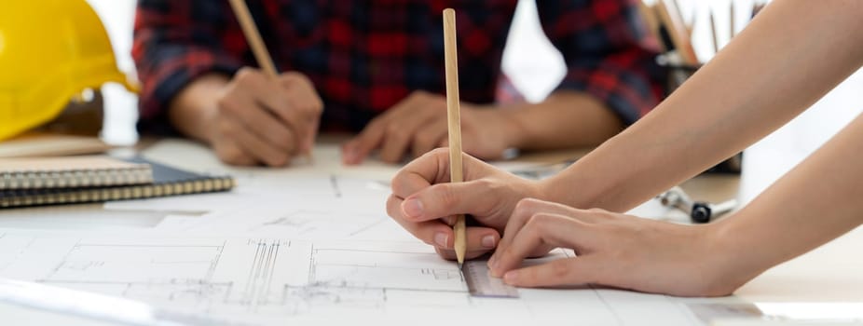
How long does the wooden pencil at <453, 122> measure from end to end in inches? 6.7
